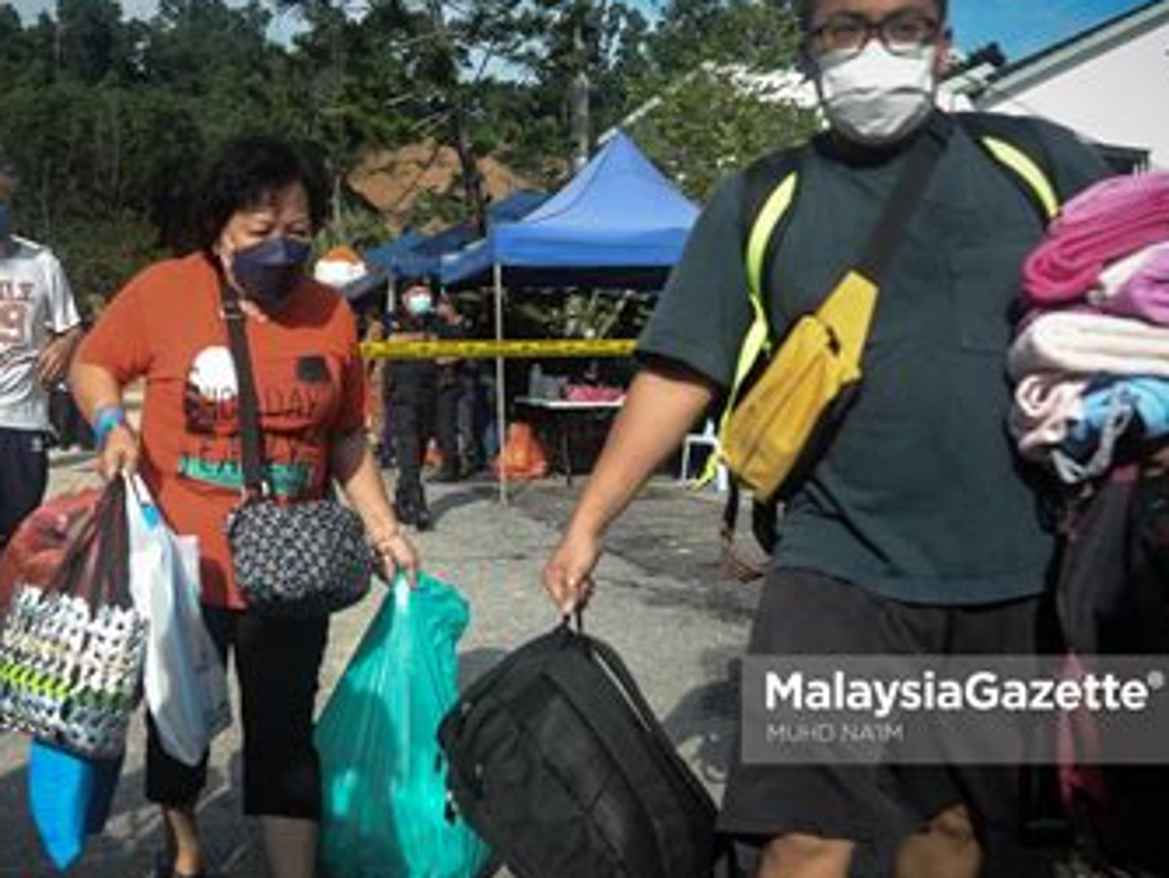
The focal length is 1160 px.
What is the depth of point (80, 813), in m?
2.326
